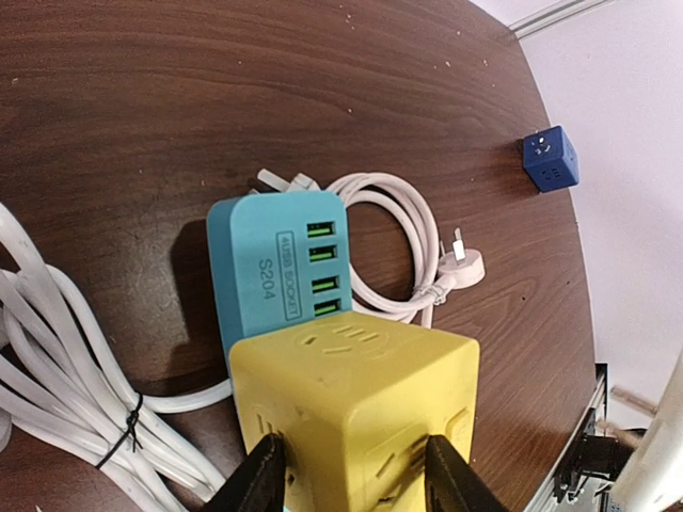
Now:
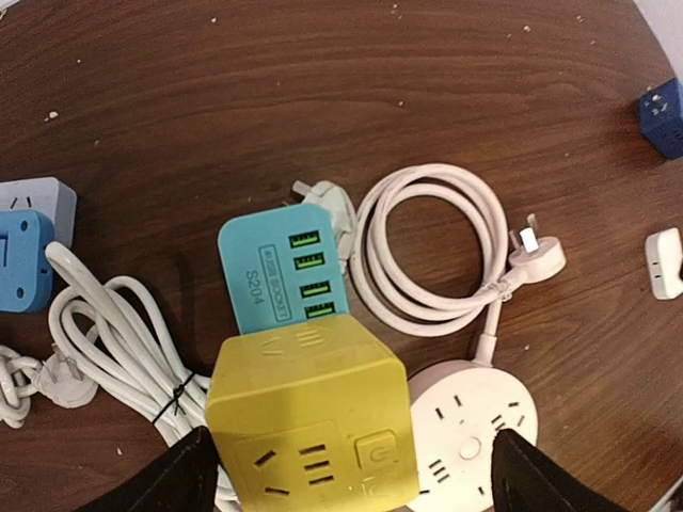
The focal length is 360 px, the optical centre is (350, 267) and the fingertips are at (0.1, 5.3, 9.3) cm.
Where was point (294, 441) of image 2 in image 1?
[411, 436]
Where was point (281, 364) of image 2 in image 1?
[372, 358]
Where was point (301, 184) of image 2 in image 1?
[269, 173]
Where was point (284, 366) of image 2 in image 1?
[380, 359]
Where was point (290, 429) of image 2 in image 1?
[412, 422]
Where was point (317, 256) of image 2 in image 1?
[328, 249]
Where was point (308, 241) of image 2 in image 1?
[322, 232]
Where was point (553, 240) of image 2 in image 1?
[475, 252]
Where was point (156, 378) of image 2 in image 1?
[102, 405]
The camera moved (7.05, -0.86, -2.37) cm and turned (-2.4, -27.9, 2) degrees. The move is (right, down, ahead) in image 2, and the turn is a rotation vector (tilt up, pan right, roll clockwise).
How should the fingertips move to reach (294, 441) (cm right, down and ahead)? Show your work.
In image 1: (411, 436)
Lens distortion: large, but it mostly cancels out here
Without the rotation = (411, 436) rotated by (2.4, 27.9, -2) degrees = (630, 450)
Parallax in x = 630 - 294 = 336 px
Pixels from centre = 630 - 350 = 280 px
Depth = (focal length · move right - pixels from centre · move ahead) / parallax = (360 · 7.05 - 280 · (-2.37)) / 336 = (2538 - (-663.6)) / 336 = 3201.6 / 336 = 9.5 cm
Right of the camera ≈ -1.6 cm
Down from the camera ≈ 5.0 cm
Offset = (right, down, depth) - fingertips = (-1.6, 5.0, 9.5) - (0.1, 5.3, 9.3) = (-1.7, -0.3, 0.2) cm
If I closed now, would that point be between the fingertips? yes
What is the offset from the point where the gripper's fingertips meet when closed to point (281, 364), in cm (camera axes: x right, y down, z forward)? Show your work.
In image 1: (372, 358)
Lens distortion: small
Without the rotation = (372, 358) rotated by (2.4, 27.9, -2) degrees = (572, 351)
Parallax in x = 572 - 281 = 291 px
Pixels from centre = 572 - 350 = 222 px
Depth = (focal length · move right - pixels from centre · move ahead) / parallax = (360 · 7.05 - 222 · (-2.37)) / 291 = (2538 - (-526.14)) / 291 = 3064.14 / 291 = 10.5 cm
Right of the camera = (x - centre x) · depth / focal length = (281 - 350) · 10.5 / 360 = -2.0 cm
Down from the camera = (y - centre y) · depth / focal length = (364 - 267) · 10.5 / 360 = 2.8 cm
Offset = (right, down, depth) - fingertips = (-2.0, 2.8, 10.5) - (0.1, 5.3, 9.3) = (-2.1, -2.5, 1.2) cm
If I closed now, would that point be between the fingertips? no
